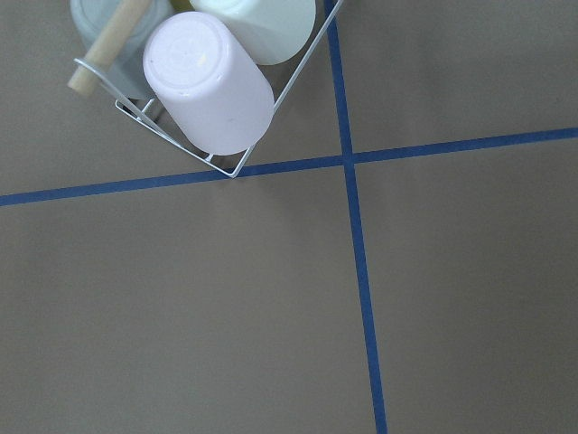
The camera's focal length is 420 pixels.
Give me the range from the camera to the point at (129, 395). 39.4 centimetres.
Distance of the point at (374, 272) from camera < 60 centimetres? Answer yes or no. Yes.
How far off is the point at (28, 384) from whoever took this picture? 39.8 centimetres.
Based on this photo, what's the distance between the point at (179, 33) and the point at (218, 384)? 30.1 centimetres.
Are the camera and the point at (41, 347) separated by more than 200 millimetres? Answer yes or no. Yes.
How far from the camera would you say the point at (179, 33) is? 24.5 centimetres.
